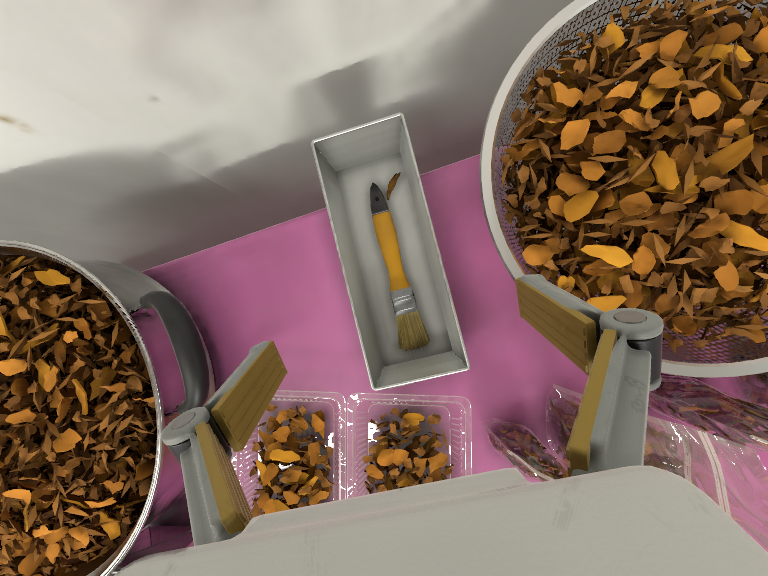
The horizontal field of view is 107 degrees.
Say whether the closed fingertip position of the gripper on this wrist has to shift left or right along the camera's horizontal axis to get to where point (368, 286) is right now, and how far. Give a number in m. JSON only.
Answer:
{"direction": "left", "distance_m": 0.025}

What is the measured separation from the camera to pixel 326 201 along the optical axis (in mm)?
290

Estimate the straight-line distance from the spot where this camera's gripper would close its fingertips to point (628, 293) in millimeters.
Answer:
201

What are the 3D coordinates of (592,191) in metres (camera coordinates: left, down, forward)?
(-0.162, -0.075, 0.223)

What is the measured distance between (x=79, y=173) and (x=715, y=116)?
0.665 metres

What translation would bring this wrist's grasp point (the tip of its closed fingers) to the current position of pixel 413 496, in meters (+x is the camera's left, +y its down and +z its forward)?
(0.001, 0.014, -0.119)

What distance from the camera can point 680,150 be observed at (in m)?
0.211

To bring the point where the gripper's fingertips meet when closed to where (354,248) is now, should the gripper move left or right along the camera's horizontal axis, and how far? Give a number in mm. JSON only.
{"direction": "left", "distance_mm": 42}

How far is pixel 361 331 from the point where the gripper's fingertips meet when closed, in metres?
0.125

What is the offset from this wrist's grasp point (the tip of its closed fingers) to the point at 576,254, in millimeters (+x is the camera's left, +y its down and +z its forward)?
(-165, -53, 85)

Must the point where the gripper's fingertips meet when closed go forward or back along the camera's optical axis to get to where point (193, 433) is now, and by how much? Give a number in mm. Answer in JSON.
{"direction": "back", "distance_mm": 61}

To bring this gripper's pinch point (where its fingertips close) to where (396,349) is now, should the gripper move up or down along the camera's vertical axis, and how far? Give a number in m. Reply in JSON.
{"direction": "down", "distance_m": 0.050}

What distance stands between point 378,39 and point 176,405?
44.9 cm

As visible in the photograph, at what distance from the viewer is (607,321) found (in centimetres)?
10.1

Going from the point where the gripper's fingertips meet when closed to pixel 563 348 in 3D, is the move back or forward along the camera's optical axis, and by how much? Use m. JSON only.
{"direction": "back", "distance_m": 0.046}

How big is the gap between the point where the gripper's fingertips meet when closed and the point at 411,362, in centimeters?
17.6

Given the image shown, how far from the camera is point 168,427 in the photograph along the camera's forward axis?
11.5 centimetres

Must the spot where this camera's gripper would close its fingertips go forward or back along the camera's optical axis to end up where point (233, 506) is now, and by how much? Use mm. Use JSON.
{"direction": "back", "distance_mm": 96}

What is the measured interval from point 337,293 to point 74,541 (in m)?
0.353

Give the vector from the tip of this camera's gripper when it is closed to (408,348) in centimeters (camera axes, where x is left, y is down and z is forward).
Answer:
(-2.2, 4.6, 15.9)
